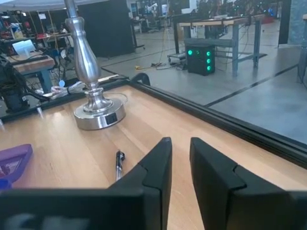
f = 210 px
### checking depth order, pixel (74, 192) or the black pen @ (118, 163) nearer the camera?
That would be pixel (74, 192).

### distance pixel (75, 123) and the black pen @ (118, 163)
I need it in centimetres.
Straight line: 24.5 cm.

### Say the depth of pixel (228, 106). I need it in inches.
85.8 in, roughly.

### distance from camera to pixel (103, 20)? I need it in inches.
About 144.1 in from the camera.

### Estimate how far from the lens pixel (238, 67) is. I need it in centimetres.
326.2 cm, roughly.

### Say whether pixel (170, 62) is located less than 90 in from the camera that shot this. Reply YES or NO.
NO

